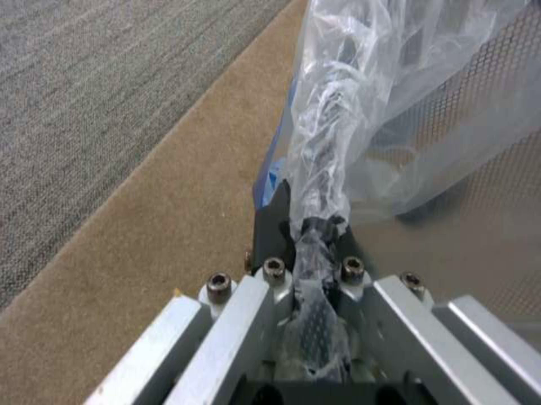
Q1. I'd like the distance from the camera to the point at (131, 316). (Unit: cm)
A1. 34.4 centimeters

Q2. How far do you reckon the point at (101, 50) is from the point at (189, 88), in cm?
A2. 18.0 centimeters

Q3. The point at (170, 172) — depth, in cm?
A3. 45.0 centimeters

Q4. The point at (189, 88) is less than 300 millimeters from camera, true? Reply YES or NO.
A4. NO

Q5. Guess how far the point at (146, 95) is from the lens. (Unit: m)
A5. 0.513 meters

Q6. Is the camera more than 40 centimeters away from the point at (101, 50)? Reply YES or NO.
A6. YES

